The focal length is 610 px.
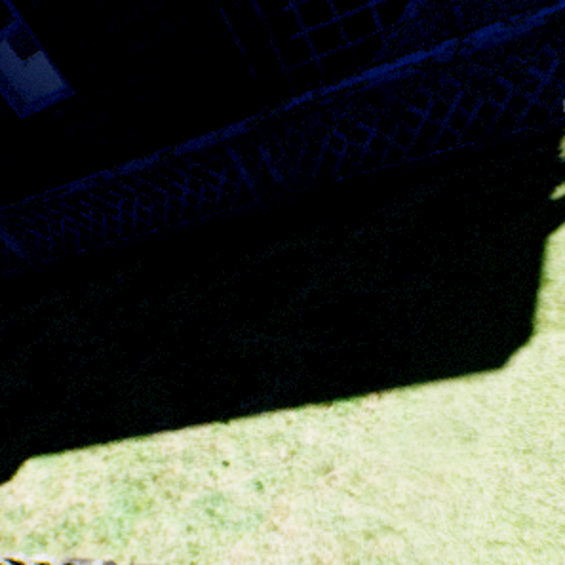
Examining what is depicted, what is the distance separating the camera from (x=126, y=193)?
1172 centimetres

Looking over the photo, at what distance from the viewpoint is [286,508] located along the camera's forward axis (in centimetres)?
376

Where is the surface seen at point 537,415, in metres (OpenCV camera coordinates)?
(1.53, 0.80, 3.39)

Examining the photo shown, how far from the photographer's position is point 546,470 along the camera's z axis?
3056mm

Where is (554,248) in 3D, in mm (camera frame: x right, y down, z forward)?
(2112, -233, 4595)

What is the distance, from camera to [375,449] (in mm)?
3800

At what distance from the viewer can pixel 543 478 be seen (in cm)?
303

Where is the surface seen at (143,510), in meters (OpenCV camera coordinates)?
(-1.02, 1.73, 4.44)

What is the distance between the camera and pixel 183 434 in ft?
16.3

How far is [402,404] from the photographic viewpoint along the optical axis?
402 cm

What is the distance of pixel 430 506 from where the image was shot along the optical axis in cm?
323

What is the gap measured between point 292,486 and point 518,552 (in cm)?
160

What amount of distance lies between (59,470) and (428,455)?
347cm

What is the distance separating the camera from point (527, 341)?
393 centimetres

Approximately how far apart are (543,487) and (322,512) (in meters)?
1.34
